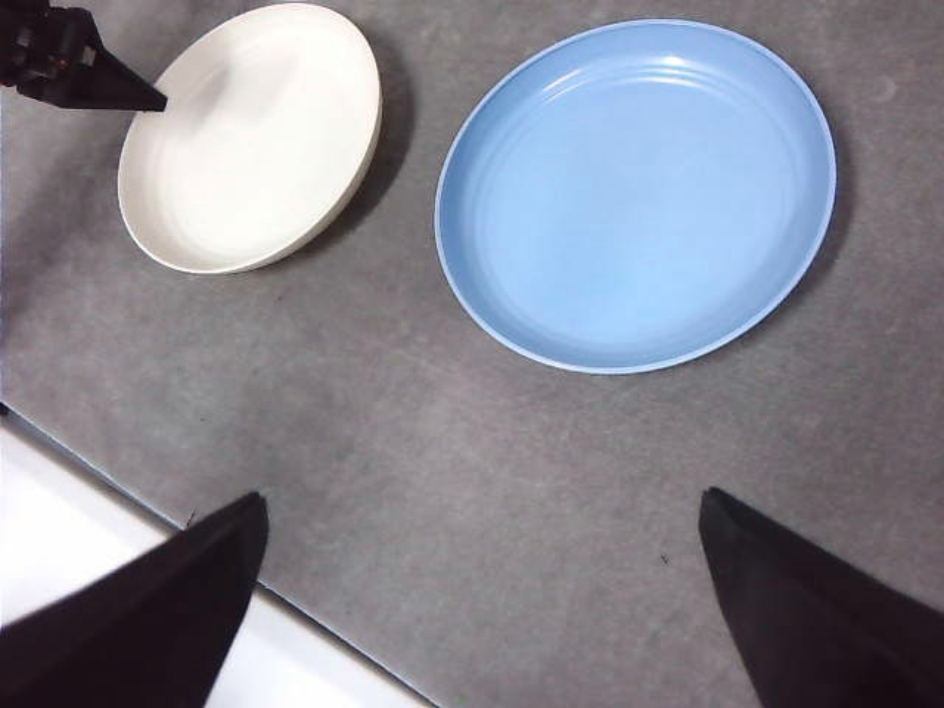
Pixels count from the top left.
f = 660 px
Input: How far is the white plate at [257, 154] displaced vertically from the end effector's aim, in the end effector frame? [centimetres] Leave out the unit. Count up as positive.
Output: +3
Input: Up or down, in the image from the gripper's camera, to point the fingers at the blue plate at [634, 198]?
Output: up
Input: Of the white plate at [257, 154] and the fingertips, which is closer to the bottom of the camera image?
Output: the fingertips
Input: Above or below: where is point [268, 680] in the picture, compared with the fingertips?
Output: below
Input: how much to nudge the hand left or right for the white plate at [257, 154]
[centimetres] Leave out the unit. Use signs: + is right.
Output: -16
